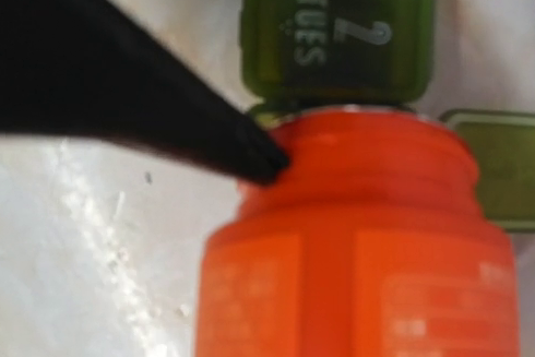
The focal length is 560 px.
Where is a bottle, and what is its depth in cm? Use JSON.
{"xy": [357, 307], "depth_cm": 7.0}
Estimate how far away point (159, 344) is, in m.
0.149
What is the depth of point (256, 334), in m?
0.071
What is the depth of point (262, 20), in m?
0.112
